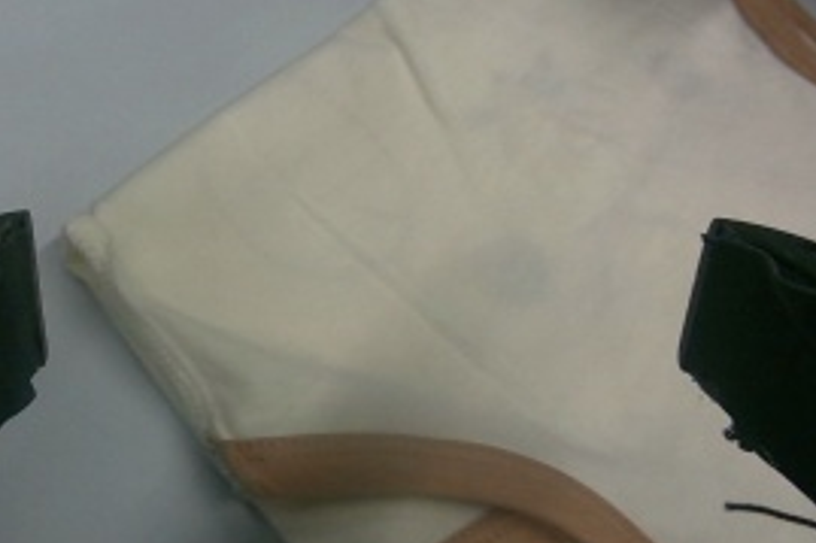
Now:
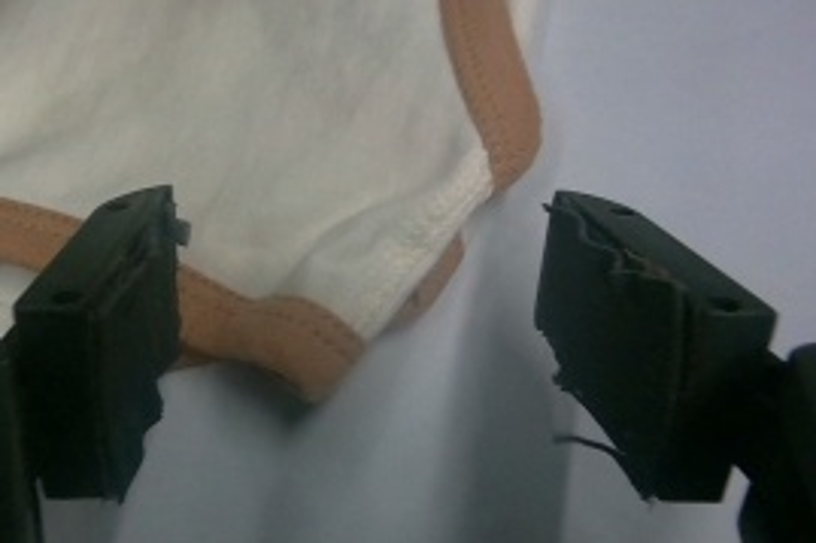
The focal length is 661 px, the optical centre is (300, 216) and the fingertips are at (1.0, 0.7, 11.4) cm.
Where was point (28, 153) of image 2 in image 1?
[615, 459]
